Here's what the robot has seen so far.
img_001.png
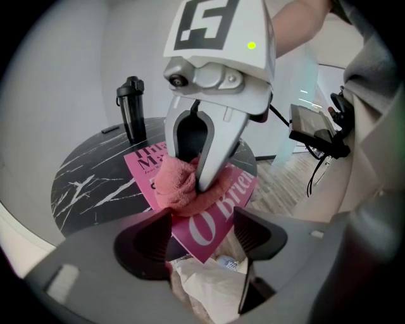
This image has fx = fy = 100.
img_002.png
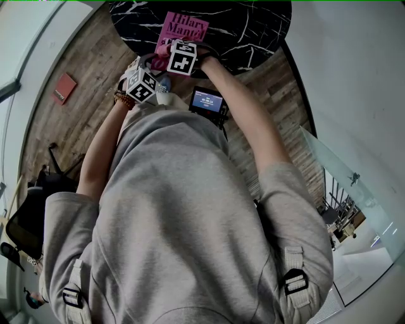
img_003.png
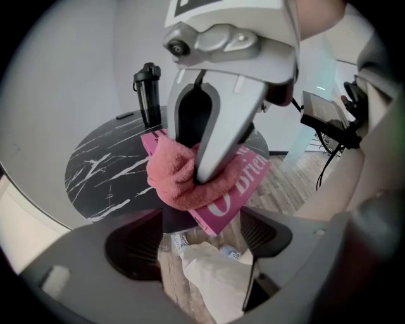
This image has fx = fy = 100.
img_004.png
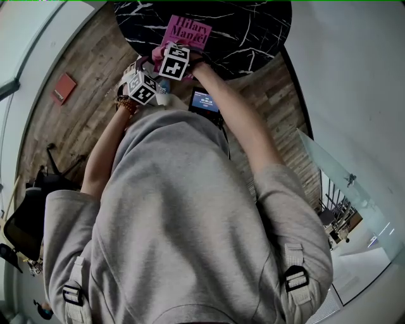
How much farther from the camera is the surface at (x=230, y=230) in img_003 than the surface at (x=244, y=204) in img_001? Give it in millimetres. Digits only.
494

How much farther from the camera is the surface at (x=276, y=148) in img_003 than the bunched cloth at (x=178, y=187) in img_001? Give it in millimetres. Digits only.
1210

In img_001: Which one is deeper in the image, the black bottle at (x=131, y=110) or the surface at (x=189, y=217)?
black bottle at (x=131, y=110)

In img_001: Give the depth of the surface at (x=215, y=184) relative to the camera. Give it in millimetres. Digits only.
131

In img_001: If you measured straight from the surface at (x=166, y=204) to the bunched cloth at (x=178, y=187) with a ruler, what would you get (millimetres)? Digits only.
26

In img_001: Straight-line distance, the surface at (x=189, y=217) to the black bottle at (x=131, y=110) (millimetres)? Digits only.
342

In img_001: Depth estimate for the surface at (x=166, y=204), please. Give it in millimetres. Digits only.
105

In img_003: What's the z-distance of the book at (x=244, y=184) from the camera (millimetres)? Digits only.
125

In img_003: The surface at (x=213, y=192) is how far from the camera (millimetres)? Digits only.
110

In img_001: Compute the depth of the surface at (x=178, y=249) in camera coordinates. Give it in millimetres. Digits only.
91

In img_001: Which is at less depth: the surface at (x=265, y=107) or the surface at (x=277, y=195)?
surface at (x=265, y=107)

